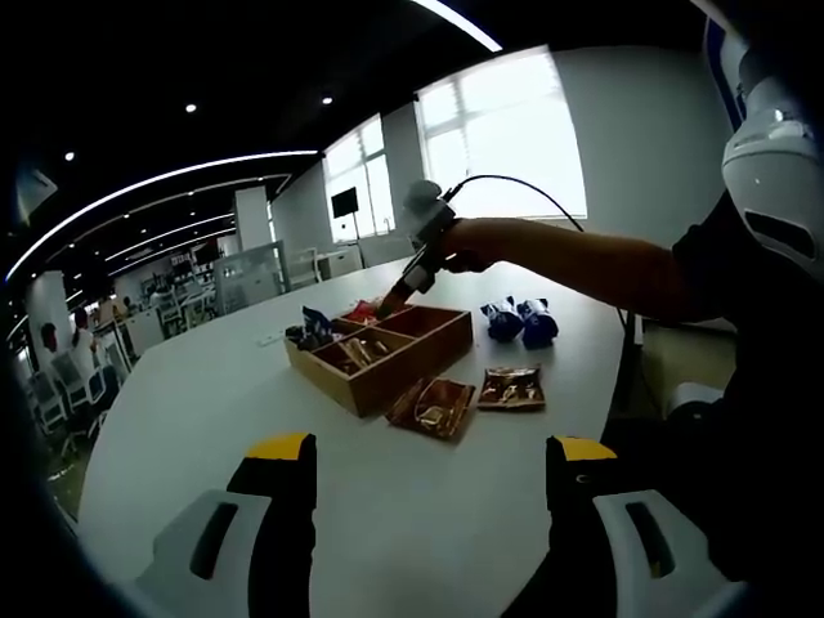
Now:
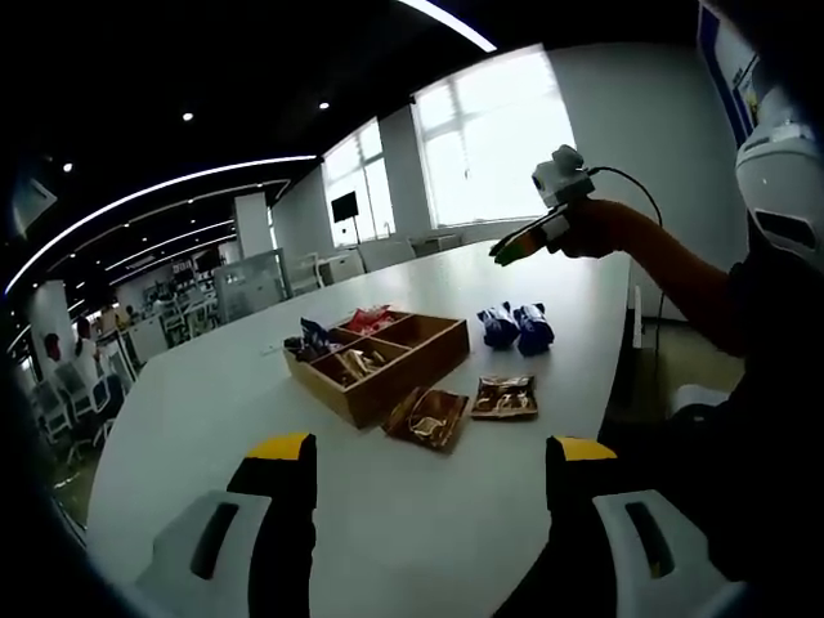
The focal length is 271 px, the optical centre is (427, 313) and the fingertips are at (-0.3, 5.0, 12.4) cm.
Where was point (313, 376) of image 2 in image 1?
[315, 365]
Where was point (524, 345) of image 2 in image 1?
[528, 338]
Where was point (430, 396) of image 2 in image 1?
[436, 386]
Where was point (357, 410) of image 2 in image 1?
[360, 398]
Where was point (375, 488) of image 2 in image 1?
[379, 479]
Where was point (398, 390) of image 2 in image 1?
[402, 381]
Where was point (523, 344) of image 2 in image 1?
[527, 337]
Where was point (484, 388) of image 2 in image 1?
[490, 379]
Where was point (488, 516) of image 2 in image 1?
[497, 508]
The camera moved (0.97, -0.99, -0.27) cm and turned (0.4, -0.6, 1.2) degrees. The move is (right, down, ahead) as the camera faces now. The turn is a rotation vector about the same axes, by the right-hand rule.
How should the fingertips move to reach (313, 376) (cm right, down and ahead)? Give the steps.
Same point in image 1: (315, 365)
Lens distortion: small
Corrected for the turn = (315, 365) rotated by (-0.4, 0.6, -1.2) degrees = (319, 369)
Parallax in y = 369 - 376 = -7 px, too small to triangulate
Estimated depth: about 29.8 cm
Right of the camera: about -13.7 cm
Down from the camera: about 7.5 cm
From the fingertips = (right, down, depth) - fingertips = (-13.7, 7.5, 29.8) - (-0.3, 5.0, 12.4) = (-13.4, 2.5, 17.4) cm
Between the fingers? no
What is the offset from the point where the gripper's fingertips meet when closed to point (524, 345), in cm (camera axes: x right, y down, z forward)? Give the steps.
Same point in image 1: (528, 338)
Lens distortion: small
Corrected for the turn = (528, 338) rotated by (-0.4, 0.6, -1.2) degrees = (532, 338)
Parallax in x = 532 - 524 = 8 px, too small to triangulate
Estimated depth: about 34.0 cm
Right of the camera: about 12.8 cm
Down from the camera: about 4.2 cm
From the fingertips = (right, down, depth) - fingertips = (12.8, 4.2, 34.0) - (-0.3, 5.0, 12.4) = (13.1, -0.8, 21.6) cm
Between the fingers? no
